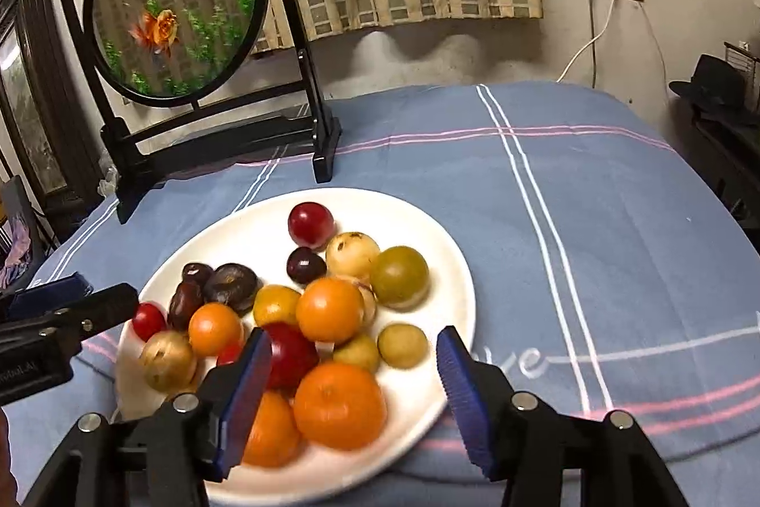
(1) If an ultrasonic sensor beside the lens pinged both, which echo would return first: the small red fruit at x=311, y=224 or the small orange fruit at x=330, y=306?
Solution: the small orange fruit
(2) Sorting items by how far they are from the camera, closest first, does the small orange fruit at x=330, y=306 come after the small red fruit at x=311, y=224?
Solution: no
